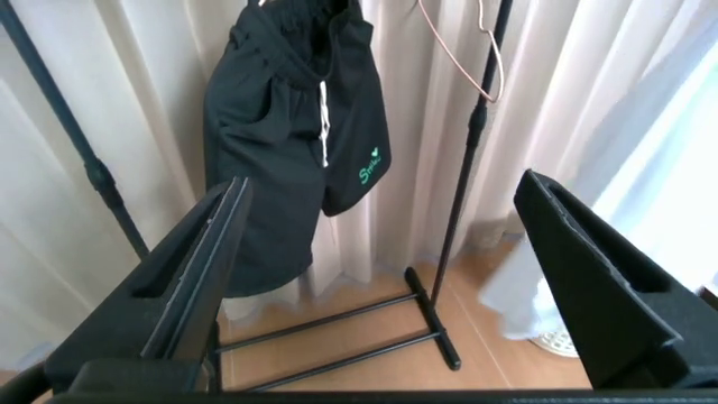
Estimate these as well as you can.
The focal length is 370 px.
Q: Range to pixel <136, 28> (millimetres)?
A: 632 mm
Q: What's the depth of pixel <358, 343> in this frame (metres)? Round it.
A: 1.26 m
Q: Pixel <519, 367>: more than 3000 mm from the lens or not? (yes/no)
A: no
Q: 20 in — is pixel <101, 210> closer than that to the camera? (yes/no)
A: no
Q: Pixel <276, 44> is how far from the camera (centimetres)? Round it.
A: 47 cm
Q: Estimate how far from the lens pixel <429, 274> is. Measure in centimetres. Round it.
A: 147 cm
